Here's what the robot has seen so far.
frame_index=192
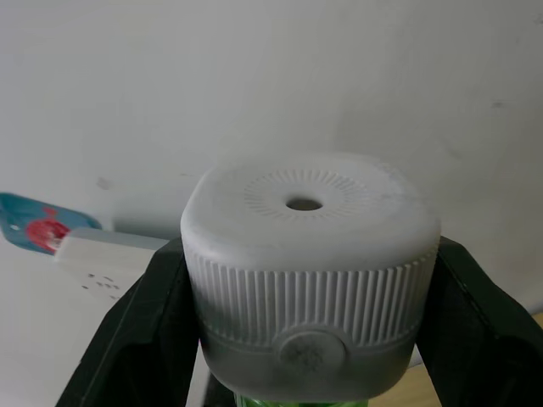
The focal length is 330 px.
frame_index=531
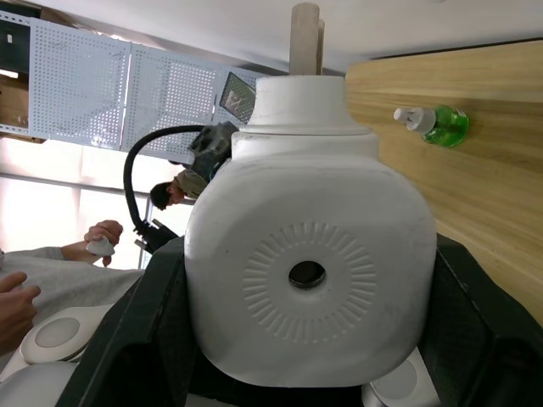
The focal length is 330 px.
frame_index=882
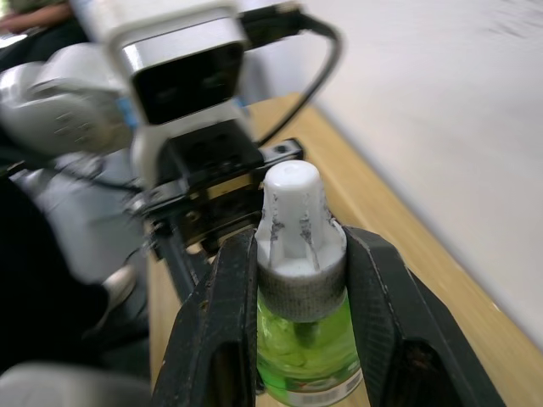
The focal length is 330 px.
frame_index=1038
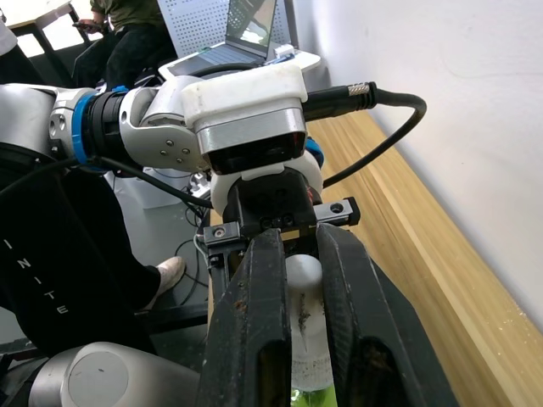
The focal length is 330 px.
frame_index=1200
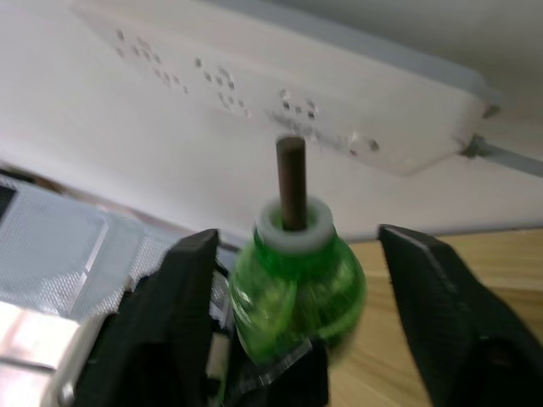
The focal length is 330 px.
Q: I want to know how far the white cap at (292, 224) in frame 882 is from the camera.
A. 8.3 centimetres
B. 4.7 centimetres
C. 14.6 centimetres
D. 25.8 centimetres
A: A.
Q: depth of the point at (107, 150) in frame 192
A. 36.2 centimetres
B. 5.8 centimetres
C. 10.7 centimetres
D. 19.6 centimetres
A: D.
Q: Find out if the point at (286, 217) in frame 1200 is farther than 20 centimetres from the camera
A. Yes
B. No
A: B.
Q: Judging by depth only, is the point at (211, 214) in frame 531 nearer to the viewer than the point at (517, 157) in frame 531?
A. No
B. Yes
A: B.
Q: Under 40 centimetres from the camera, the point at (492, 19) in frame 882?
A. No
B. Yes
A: B.
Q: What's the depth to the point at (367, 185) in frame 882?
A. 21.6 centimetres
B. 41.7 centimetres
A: B.
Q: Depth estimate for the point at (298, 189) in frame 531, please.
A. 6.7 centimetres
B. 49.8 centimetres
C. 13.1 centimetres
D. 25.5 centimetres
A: A.
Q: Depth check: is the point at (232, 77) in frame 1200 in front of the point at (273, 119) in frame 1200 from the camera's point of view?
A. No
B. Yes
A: B.
